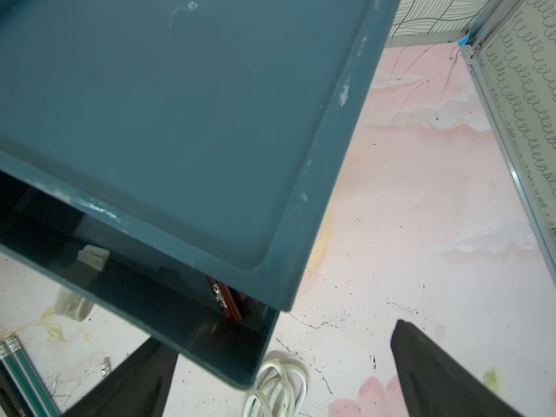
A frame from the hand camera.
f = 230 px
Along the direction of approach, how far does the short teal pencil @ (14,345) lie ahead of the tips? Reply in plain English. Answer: Along the gripper's pointing direction, the short teal pencil @ (14,345) lies ahead of the fingertips by 0.106 m.
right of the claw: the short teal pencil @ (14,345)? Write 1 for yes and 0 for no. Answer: 0
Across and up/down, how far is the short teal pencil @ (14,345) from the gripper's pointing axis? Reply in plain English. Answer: Aligning the claw with the short teal pencil @ (14,345) in gripper coordinates takes 0.310 m to the left and 0.167 m down.
